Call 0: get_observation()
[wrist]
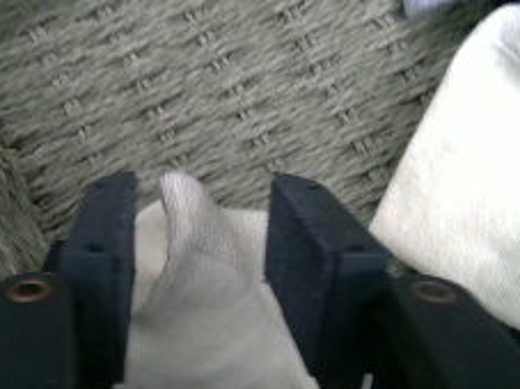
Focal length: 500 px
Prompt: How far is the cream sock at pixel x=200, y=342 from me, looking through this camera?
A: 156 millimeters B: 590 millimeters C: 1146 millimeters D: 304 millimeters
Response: A: 156 millimeters

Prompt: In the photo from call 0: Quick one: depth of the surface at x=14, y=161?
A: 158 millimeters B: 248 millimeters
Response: A: 158 millimeters

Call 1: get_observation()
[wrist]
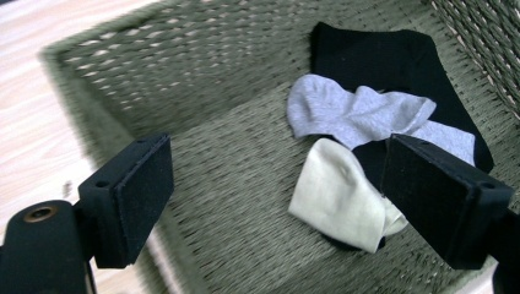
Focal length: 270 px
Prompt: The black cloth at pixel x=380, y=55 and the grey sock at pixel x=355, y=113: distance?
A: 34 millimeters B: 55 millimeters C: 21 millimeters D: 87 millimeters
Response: D: 87 millimeters

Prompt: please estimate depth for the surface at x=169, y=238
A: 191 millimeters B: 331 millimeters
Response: A: 191 millimeters

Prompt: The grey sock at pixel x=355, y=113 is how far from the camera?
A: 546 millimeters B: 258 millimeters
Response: B: 258 millimeters

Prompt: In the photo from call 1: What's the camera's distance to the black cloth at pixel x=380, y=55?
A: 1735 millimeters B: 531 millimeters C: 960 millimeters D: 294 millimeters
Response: D: 294 millimeters

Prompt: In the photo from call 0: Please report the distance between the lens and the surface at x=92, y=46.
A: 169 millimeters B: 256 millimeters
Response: A: 169 millimeters

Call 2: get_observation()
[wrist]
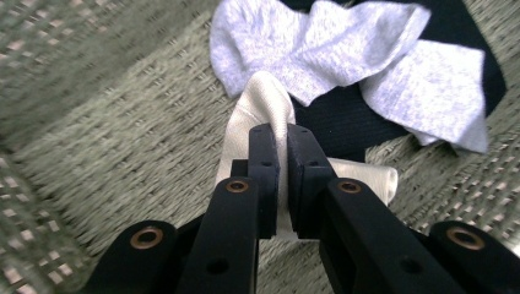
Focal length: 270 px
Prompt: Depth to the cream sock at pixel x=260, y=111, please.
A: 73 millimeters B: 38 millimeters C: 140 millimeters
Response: C: 140 millimeters

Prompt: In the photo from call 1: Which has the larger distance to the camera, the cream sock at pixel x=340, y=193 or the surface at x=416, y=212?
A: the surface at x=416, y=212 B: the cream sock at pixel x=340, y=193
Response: B: the cream sock at pixel x=340, y=193

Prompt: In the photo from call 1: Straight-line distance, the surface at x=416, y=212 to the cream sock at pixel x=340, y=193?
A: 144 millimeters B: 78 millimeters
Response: A: 144 millimeters

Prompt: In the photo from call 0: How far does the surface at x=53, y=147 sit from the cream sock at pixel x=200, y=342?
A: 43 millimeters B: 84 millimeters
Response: B: 84 millimeters

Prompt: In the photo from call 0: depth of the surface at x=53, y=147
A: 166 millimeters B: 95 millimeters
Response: A: 166 millimeters

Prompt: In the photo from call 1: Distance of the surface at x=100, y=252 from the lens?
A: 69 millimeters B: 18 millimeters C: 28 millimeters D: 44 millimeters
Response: A: 69 millimeters

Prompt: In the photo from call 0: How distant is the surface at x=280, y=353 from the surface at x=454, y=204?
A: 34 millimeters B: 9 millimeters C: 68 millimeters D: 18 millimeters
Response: C: 68 millimeters

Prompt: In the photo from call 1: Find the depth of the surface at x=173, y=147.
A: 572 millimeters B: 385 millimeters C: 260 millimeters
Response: C: 260 millimeters

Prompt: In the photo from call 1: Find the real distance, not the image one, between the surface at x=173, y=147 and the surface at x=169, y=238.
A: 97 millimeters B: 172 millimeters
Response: A: 97 millimeters

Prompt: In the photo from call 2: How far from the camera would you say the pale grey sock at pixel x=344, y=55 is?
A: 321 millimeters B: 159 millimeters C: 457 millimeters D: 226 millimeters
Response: B: 159 millimeters

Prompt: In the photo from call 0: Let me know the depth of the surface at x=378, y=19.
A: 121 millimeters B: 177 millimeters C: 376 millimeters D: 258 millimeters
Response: B: 177 millimeters

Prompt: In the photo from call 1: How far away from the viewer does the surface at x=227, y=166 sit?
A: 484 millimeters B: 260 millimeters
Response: B: 260 millimeters

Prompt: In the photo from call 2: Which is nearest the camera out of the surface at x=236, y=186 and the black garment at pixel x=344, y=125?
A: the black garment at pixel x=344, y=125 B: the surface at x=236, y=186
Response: B: the surface at x=236, y=186

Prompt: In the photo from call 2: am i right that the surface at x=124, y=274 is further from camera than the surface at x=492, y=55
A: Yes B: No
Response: B: No

